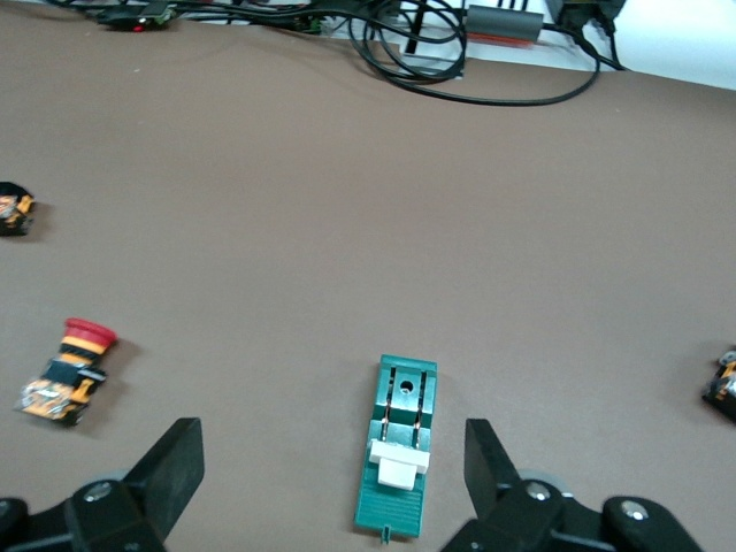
Operator: How far away from the viewer does the load switch at <397, 454> sit?
Robot: 280mm
Operator: What distance is pixel <599, 53> from the camera at?
Robot: 544mm
Operator: how far the load switch at <397, 454> from pixel <47, 198>
Robot: 420mm
Operator: Determine whether pixel <35, 87> is positioned at a distance of less than 1000mm from the camera. Write 1 for yes and 0 for no.
Robot: 1
